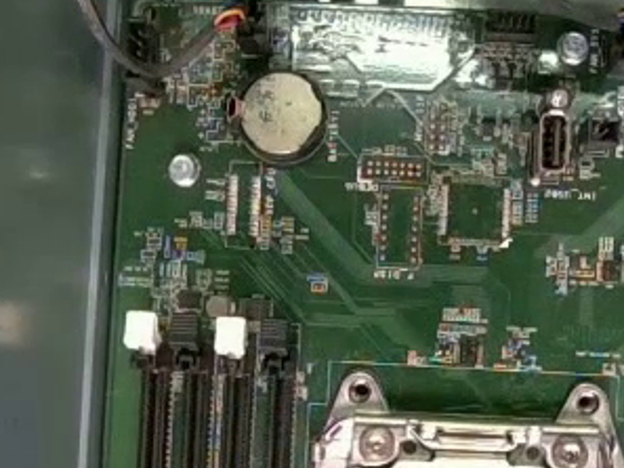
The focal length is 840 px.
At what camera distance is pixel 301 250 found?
0.207 m

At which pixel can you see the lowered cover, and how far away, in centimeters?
(463,452), 19.2 centimeters

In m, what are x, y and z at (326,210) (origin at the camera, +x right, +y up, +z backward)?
(0.004, 0.005, -0.208)

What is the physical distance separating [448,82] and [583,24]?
0.122 feet

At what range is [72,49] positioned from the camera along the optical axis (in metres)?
0.193

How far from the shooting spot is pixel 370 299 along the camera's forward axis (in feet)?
0.668

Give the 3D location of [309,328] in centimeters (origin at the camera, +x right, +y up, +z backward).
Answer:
(0.0, -2.3, -20.5)

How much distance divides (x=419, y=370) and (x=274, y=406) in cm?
3.6

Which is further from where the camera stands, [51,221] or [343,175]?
[343,175]

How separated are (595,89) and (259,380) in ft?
0.359

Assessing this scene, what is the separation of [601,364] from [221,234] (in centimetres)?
9.9

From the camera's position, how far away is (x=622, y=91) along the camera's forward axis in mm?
203

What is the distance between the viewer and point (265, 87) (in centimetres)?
20.7

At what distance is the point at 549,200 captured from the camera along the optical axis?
20.2 centimetres

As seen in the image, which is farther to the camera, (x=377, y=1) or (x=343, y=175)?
(x=377, y=1)

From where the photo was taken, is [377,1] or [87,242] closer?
[87,242]

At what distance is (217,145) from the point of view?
21.3 centimetres

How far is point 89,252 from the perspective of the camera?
0.205m
